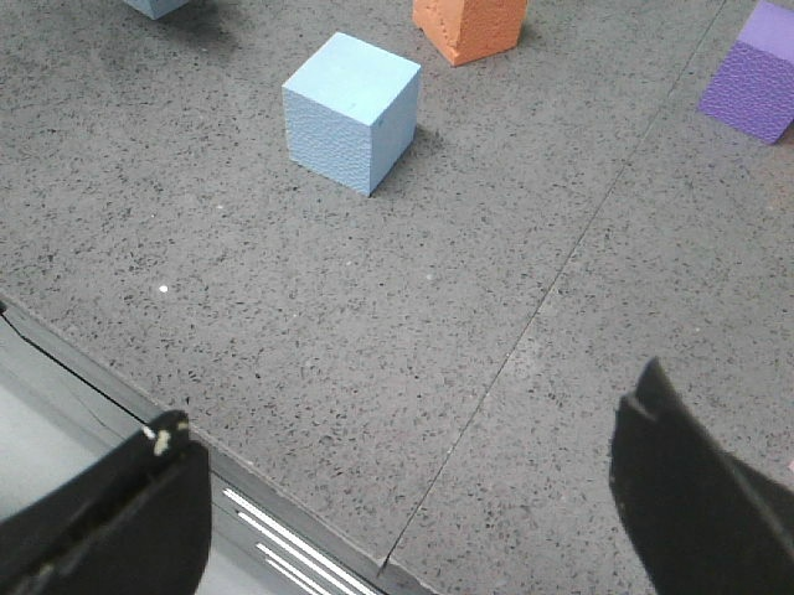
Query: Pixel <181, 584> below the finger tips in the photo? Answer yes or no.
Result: Yes.
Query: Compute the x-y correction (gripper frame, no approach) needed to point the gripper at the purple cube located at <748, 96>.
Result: Shift 239 millimeters to the right and 43 millimeters up.
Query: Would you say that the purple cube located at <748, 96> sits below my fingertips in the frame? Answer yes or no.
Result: No.
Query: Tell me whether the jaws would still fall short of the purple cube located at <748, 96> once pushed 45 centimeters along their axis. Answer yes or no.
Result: no
